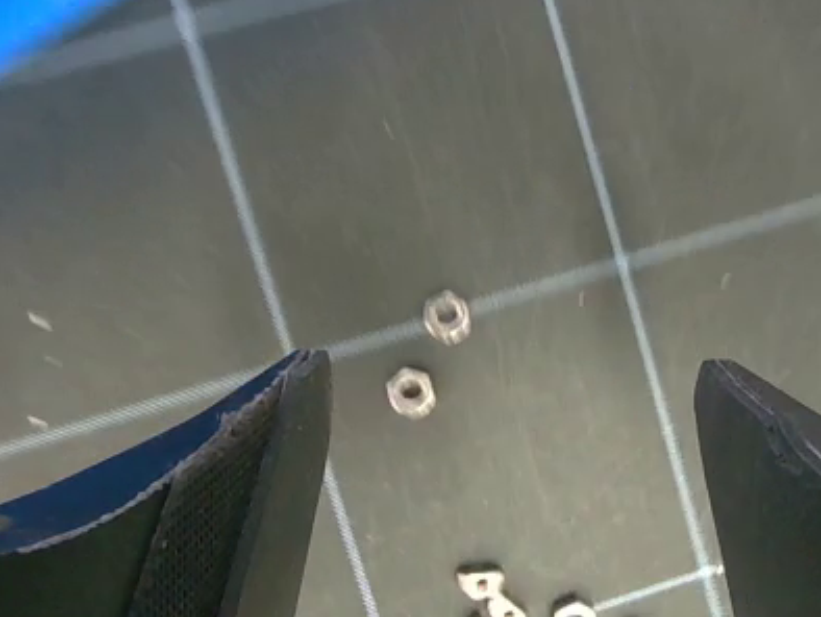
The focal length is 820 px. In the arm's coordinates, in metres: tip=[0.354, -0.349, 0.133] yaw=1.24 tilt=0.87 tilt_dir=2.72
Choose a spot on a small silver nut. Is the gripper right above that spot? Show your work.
Small silver nut: pixel (449, 319)
Where the gripper would land: (476, 331)
Error right in the image ≈ -0.009 m
Error up in the image ≈ 0.003 m
Image right, in the arm's axes = (cos(yaw), sin(yaw)) = (cos(1.24), sin(1.24)) = (0.325, 0.946)
Image up, in the arm's axes = (-sin(yaw), cos(yaw)) = (-0.946, 0.325)
Move = error right · image right + error up · image up = -0.009 · (0.325, 0.946) + 0.003 · (-0.946, 0.325) = (-0.006, -0.008) m
Target = tip + move = (0.354, -0.349) + (-0.006, -0.008) = (0.348, -0.357) m
Length of the move = √((-0.006)² + (-0.008)²) = 0.010 m
Lined up (within 0.02 m)? 0.010 < 0.02, so yes
